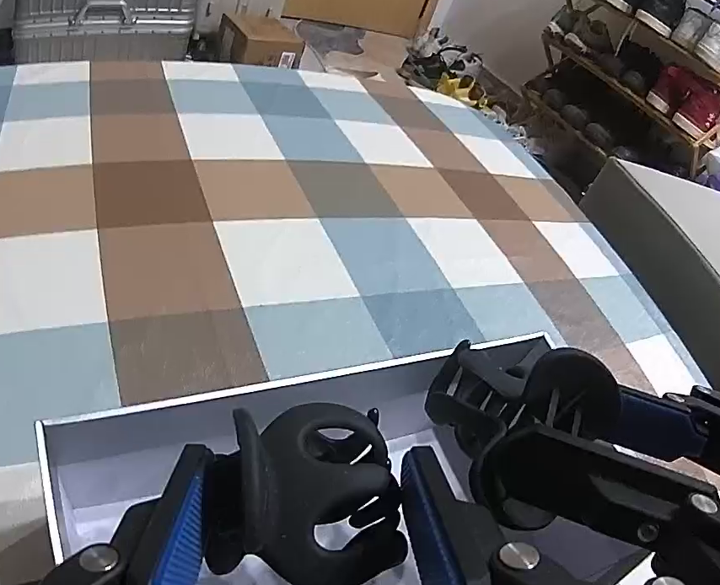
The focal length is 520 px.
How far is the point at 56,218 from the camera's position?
238mm

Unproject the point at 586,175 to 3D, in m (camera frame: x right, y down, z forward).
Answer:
(0.706, -0.368, 1.481)

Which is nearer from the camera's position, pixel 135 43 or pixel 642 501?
pixel 642 501

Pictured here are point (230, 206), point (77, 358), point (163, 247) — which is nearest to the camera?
point (77, 358)

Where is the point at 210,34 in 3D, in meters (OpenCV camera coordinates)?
(-0.434, -0.794, 1.399)

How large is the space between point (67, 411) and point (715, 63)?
1.488m

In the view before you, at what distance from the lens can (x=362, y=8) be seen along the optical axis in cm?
208.6

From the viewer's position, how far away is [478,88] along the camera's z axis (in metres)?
1.615

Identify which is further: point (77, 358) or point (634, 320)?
point (634, 320)

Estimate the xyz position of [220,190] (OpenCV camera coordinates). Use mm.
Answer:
(-81, -61, 296)

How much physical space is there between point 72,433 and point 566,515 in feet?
0.403

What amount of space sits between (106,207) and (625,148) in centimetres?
149.0

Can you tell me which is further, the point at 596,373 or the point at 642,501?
the point at 596,373

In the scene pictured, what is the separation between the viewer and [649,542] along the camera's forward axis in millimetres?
87

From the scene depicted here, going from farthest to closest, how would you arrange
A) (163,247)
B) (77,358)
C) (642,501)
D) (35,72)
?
(35,72)
(163,247)
(77,358)
(642,501)

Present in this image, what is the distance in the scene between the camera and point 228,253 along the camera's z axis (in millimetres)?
262

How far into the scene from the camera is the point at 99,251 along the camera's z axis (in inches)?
9.17

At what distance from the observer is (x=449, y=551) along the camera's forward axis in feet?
0.257

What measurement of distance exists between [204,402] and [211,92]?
0.326m

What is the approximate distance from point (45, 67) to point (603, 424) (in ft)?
1.478

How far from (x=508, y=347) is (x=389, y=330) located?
8.4cm

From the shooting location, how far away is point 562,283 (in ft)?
1.168

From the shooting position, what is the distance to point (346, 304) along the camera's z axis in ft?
0.865
